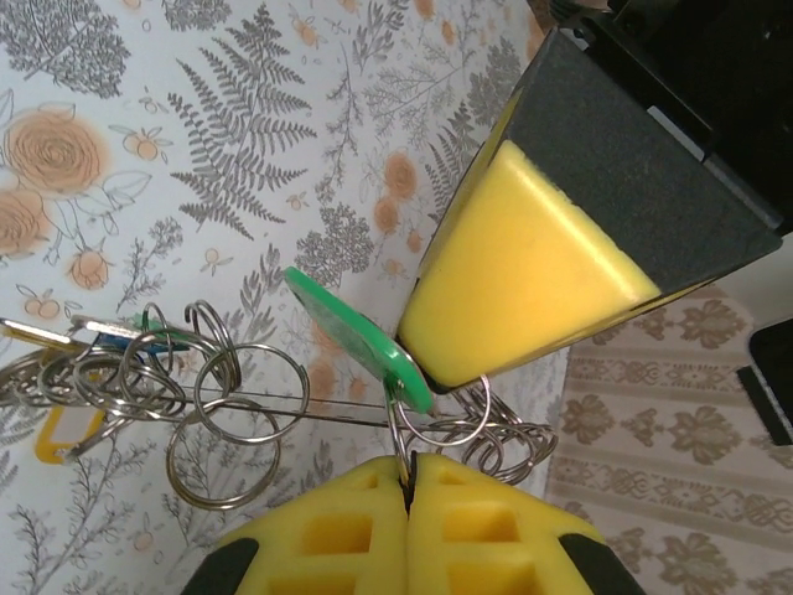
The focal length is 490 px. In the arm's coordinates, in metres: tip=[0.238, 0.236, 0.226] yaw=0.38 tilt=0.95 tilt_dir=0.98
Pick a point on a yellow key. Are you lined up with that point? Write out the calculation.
Yellow key: at (61, 439)
Spot straight below the gripper: (70, 386)
Gap right in the picture: about -0.004 m
Gap up in the picture: about -0.025 m
Picture right, in the arm's axes = (cos(yaw), sin(yaw)) = (cos(0.38), sin(0.38)) = (0.929, 0.371)
Picture up, in the arm's axes = (-sin(yaw), cos(yaw)) = (-0.371, 0.929)
Move = gap right * picture right + gap up * picture up = -0.004 * (0.929, 0.371) + (-0.025) * (-0.371, 0.929) = (0.006, -0.025) m
Goal = tip + move = (0.238, 0.236) + (0.006, -0.025) = (0.244, 0.211) m
Length of the move = sqrt(0.006^2 + (-0.025)^2) = 0.026 m
Lined up (within 0.02 m)? 0.026 >= 0.02, so no
